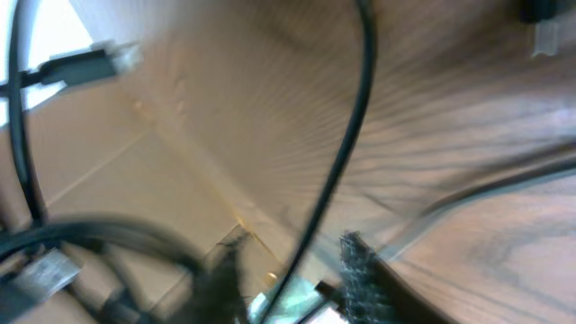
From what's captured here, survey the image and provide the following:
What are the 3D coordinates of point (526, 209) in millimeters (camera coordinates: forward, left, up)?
(101, -84, -17)

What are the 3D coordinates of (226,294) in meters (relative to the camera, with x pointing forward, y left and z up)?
(0.074, 0.015, -0.034)

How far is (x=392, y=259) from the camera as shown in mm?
221

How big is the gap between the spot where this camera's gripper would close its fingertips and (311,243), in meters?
0.308

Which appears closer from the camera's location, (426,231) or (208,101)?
(426,231)

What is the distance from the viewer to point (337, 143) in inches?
6.47

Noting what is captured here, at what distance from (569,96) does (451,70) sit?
2.8 centimetres

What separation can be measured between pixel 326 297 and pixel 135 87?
0.574m

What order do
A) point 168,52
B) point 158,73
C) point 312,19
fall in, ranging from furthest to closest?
point 158,73
point 168,52
point 312,19

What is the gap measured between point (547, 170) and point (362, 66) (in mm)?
67

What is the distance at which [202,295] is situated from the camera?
66 millimetres

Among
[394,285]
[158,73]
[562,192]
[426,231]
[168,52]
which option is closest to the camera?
[394,285]

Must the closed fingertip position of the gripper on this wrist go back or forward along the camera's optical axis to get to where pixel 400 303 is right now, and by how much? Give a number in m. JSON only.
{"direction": "back", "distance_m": 0.035}

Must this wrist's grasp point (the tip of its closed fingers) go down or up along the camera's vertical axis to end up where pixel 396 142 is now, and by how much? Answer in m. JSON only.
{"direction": "up", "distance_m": 0.043}

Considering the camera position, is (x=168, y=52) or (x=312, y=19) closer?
(x=312, y=19)

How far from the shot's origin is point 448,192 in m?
0.124

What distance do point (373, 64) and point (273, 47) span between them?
0.059 m

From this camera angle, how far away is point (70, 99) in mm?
787

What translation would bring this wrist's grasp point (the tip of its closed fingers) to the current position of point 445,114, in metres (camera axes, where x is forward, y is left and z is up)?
(0.004, -0.055, 0.051)

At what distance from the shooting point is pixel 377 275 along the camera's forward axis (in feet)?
0.223

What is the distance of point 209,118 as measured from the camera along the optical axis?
334 mm

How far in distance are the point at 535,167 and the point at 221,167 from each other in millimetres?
447

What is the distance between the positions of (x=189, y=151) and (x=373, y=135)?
593 mm

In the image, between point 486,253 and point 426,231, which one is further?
point 426,231

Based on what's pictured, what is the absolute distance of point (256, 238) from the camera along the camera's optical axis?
2.969ft

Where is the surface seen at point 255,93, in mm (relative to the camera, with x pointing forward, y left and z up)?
(198, 20, 46)

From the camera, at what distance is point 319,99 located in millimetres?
148
